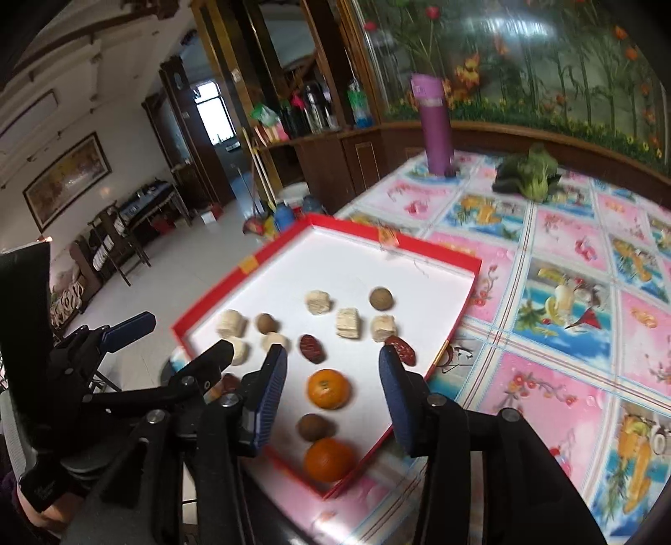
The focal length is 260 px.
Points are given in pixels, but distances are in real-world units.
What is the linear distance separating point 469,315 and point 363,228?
16.9 cm

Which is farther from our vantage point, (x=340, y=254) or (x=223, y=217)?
(x=223, y=217)

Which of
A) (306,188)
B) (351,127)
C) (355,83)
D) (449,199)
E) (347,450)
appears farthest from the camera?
(306,188)

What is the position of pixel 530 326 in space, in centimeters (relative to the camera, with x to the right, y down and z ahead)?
(18.2, 4.0, 18.5)

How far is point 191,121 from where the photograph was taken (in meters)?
2.498

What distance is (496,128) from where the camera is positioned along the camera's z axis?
32.63 inches

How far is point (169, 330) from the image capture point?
1528 millimetres

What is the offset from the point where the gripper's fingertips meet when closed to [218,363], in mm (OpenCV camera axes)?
(-66, 9, 4)

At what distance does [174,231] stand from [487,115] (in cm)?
382.2

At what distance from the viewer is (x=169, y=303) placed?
178.3 centimetres

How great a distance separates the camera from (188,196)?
3543 millimetres

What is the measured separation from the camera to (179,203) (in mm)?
2985

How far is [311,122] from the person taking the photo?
1.484 m

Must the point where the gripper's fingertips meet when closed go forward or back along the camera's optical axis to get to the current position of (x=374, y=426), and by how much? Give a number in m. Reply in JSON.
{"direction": "forward", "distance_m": 0.036}

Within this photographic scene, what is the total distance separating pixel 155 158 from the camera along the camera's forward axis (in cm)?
341.1

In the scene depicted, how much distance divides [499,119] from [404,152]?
0.568 m

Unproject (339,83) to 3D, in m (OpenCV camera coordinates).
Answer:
(0.038, -1.162, 1.173)

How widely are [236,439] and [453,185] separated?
1.616ft

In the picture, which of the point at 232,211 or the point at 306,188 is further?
the point at 232,211

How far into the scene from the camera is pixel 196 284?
186.0cm

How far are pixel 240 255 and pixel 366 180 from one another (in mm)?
1157

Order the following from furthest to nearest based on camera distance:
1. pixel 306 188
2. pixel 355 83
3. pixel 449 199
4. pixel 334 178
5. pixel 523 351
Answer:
pixel 306 188, pixel 334 178, pixel 355 83, pixel 449 199, pixel 523 351

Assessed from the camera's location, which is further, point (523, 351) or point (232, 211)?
point (232, 211)

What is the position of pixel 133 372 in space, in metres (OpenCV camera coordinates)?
(-1.362, 0.607, 1.309)

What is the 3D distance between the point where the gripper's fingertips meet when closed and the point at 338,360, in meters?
0.090

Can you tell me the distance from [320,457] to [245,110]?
2.174m

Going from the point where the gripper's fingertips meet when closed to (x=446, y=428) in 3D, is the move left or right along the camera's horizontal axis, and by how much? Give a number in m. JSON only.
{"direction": "right", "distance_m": 0.032}
